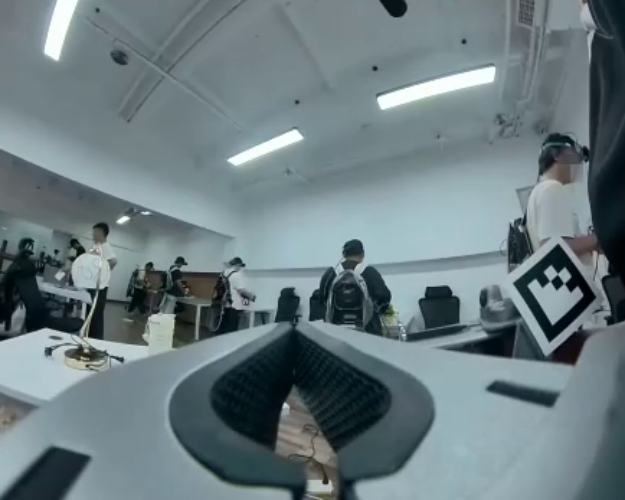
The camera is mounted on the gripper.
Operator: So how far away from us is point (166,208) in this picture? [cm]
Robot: 307.1
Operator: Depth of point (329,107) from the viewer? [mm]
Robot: 2551
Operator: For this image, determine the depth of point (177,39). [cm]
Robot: 139.9
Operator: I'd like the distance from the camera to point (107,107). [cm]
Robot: 197.4
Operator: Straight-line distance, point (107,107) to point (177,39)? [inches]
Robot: 69.0
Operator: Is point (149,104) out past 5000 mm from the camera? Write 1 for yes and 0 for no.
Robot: 0
